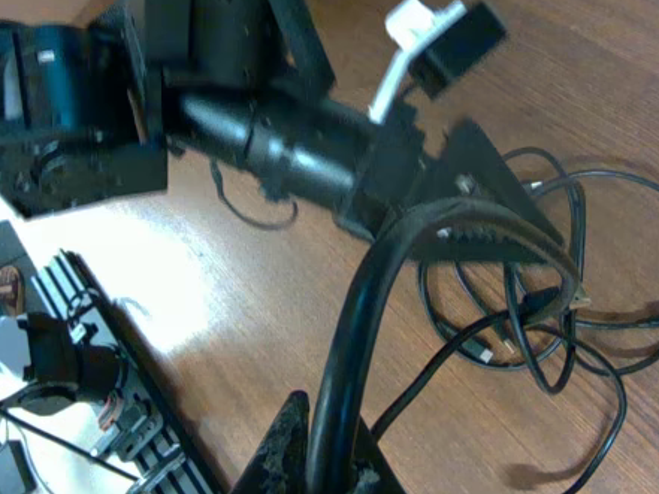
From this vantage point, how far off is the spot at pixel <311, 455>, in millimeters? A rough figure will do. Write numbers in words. seventy-four millimetres
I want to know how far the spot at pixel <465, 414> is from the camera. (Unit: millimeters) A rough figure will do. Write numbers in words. four hundred forty-two millimetres
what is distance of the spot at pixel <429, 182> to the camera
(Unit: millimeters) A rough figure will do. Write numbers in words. two hundred six millimetres
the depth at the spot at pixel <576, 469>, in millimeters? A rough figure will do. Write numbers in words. four hundred one millimetres
